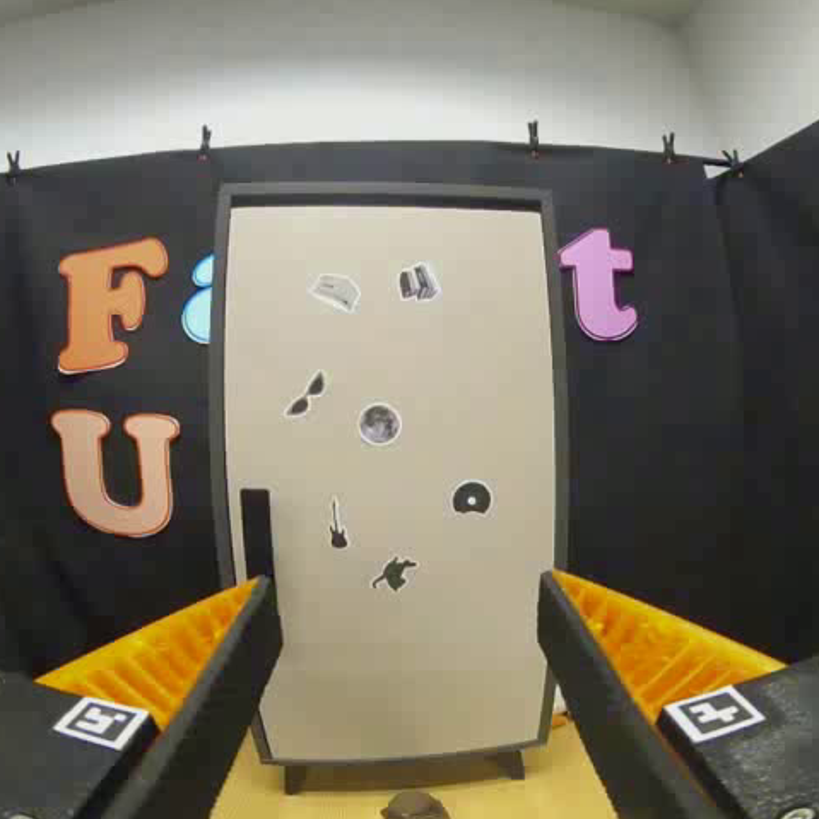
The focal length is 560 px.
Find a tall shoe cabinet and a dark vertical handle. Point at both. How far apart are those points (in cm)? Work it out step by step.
Tall shoe cabinet: pixel (388, 465), depth ≈ 54.4 cm
Dark vertical handle: pixel (257, 534), depth ≈ 51.4 cm
Difference in the image plane ≈ 15.1 cm
Depth difference = 54.4 − 51.4 = 3.0 cm
Straight-line distance = √(difference in the image plane² + depth difference²) = √(15.1² + 3.0²) = 15.4 cm
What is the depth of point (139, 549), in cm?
97.2
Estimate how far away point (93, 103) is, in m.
1.552
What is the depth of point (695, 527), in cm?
109.0
